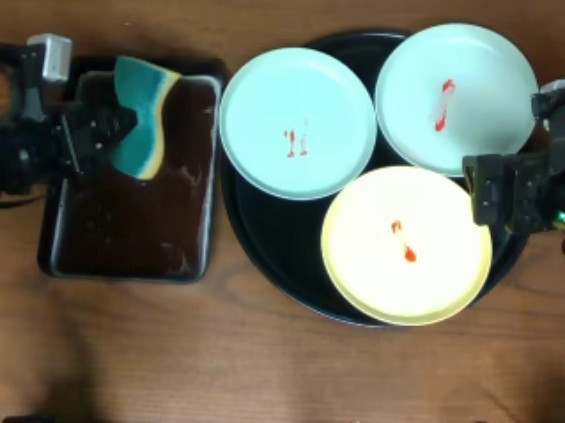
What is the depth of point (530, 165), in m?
0.685
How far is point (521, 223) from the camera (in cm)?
70.2
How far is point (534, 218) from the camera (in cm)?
70.3
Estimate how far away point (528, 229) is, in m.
0.705
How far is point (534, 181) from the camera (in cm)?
69.1
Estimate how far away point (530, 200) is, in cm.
69.6
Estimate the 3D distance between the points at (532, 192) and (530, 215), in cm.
2.2
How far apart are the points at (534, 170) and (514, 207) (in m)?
0.036
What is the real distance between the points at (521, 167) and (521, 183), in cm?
1.5
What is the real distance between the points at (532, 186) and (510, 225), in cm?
3.9
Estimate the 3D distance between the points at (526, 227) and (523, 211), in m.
0.016
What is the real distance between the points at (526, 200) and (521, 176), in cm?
2.5
